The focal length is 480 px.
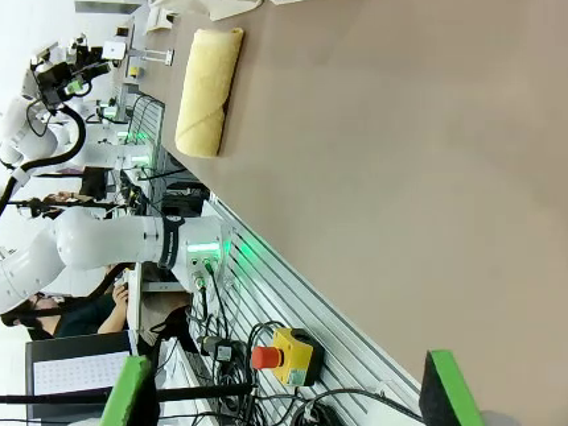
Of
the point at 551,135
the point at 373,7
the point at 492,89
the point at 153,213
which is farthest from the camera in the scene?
the point at 153,213

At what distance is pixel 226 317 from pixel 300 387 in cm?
38.3

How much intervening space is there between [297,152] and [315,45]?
0.420 feet

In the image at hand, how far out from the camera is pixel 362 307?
425 millimetres

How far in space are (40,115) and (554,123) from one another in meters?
1.116

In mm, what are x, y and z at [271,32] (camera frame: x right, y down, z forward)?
(-19, -258, 649)

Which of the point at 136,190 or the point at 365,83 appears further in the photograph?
the point at 136,190

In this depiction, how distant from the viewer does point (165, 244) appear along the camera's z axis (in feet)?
3.730

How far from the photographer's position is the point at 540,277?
0.264m

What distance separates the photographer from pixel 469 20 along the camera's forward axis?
12.80 inches

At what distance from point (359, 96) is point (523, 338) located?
0.273 m

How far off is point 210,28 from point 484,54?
73.7 centimetres

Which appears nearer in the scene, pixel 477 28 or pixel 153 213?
pixel 477 28

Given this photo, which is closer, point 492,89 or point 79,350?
point 492,89

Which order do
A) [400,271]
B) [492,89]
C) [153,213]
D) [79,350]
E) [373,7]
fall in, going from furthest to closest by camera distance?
[153,213] > [79,350] > [373,7] > [400,271] > [492,89]

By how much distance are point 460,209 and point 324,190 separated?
18.9 cm

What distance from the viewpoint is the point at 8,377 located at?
346.6 cm

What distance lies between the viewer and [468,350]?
0.311 meters

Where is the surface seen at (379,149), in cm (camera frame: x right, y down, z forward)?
(8.5, -5.7, 41.8)

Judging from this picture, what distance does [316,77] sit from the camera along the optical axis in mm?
528

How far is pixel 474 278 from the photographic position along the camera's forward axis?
1.026 feet

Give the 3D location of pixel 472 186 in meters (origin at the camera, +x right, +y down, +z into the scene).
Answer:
(0.133, -0.020, 0.321)

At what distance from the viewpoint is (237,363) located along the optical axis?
1010mm
